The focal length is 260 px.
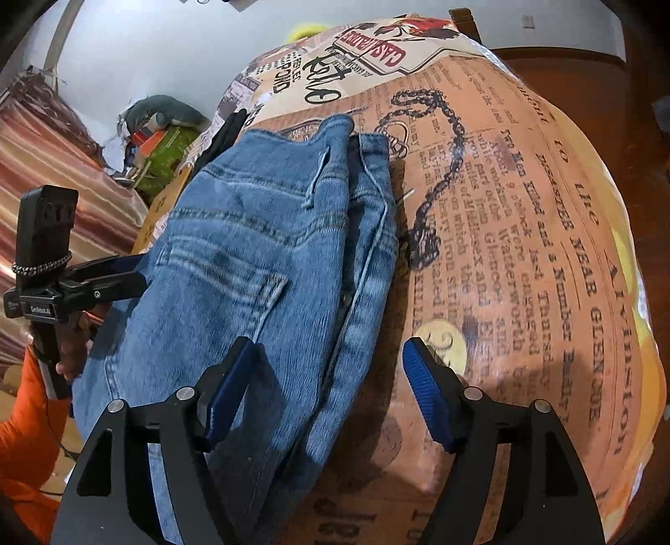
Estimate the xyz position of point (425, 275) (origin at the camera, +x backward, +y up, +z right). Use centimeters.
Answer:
(-14.2, 0.2, 5.6)

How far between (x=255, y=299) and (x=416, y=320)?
8.7 centimetres

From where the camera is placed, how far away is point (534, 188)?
11.9 centimetres

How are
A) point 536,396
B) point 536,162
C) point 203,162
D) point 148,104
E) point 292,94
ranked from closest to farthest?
point 536,396 → point 536,162 → point 292,94 → point 203,162 → point 148,104

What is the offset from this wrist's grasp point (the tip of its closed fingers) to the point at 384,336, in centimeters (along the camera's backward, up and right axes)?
(-1.0, 0.5, 3.1)

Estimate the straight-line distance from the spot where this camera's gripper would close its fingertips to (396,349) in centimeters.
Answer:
3.6

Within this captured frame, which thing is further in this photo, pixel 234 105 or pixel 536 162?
pixel 234 105

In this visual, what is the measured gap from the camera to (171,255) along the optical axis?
0.149m

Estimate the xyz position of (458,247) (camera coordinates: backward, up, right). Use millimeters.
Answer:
(-136, 19, 76)

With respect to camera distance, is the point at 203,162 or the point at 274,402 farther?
the point at 203,162

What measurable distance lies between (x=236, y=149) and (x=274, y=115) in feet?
0.559

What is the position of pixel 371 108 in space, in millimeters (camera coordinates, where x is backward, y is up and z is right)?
(-241, 190, 49)

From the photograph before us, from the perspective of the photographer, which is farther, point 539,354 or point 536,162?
point 536,162

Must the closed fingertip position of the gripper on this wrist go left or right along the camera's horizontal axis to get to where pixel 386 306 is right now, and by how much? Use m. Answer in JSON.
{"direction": "right", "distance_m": 0.033}

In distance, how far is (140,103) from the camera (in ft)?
3.503

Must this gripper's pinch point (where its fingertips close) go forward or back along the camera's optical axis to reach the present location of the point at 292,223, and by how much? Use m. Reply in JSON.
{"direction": "forward", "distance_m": 0.027}

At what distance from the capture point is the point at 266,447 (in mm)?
94

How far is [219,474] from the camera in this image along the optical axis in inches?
3.29

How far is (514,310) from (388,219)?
0.086m

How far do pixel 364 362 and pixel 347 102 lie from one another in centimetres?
30.5

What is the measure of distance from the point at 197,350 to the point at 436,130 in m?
0.236

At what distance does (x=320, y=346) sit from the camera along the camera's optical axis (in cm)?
11.2

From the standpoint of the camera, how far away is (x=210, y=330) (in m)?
0.126

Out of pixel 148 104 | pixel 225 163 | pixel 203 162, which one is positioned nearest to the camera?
pixel 225 163

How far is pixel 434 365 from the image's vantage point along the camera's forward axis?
9.0 centimetres

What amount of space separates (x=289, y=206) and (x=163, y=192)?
3.370 ft

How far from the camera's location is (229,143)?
0.358 metres
